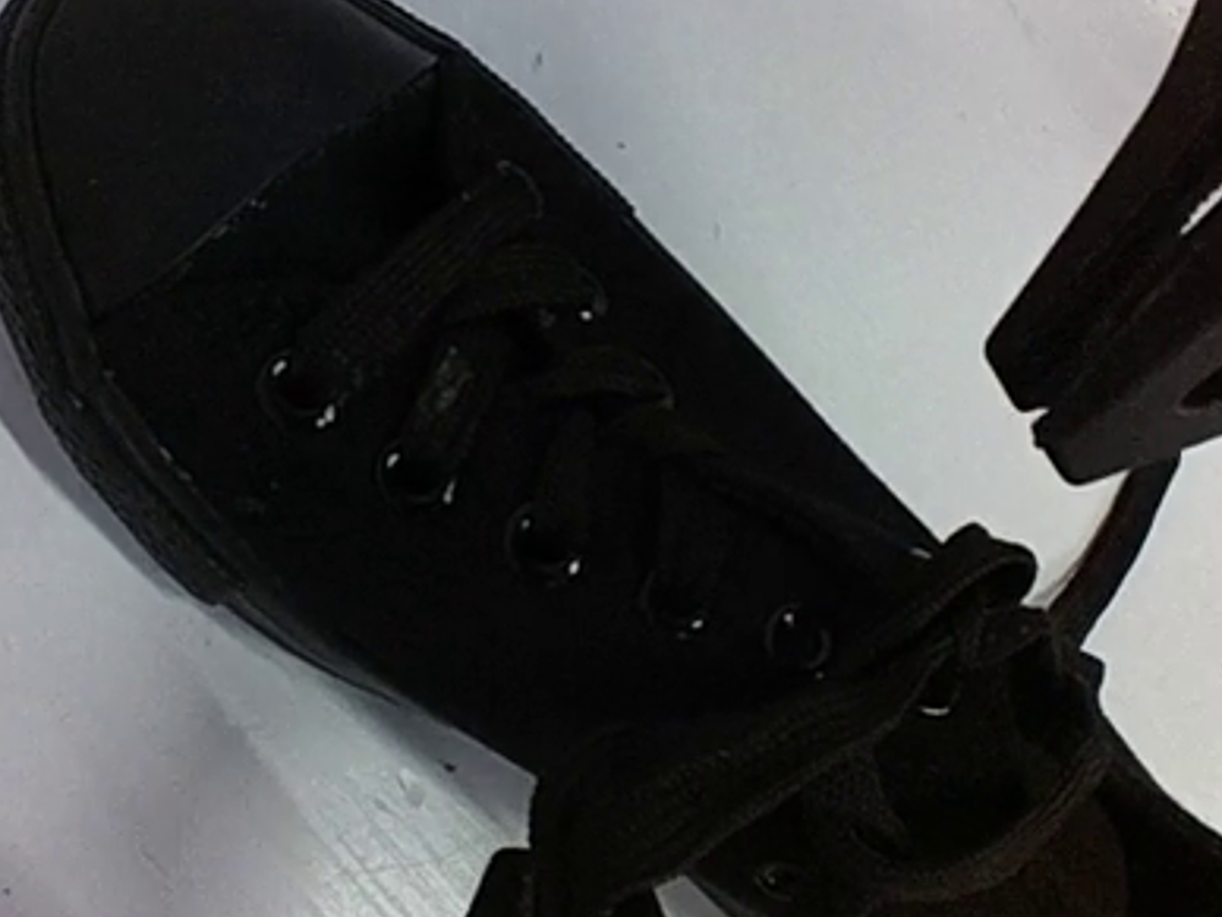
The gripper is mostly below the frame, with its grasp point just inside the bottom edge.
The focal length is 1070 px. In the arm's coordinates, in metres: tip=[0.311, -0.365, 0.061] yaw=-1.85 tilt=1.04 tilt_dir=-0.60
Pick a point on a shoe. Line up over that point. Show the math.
Shoe: at (388, 379)
Going straight down, the gripper lands at: (389, 879)
Offset right in the image ≈ -0.019 m
Offset up in the image ≈ 0.054 m
Image right, in the arm's axes = (cos(yaw), sin(yaw)) = (cos(-1.85), sin(-1.85)) = (-0.276, -0.961)
Image up, in the arm's axes = (-sin(yaw), cos(yaw)) = (0.961, -0.276)
Move = offset right × image right + offset up × image up = -0.019 × (-0.276, -0.961) + 0.054 × (0.961, -0.276) = (0.057, 0.003) m
Target = tip + move = (0.311, -0.365) + (0.057, 0.003) = (0.368, -0.362) m
Length of the move = √(0.057² + 0.003²) = 0.057 m
Already lined up (within 0.02 m)? 0.057 ≥ 0.02, so no
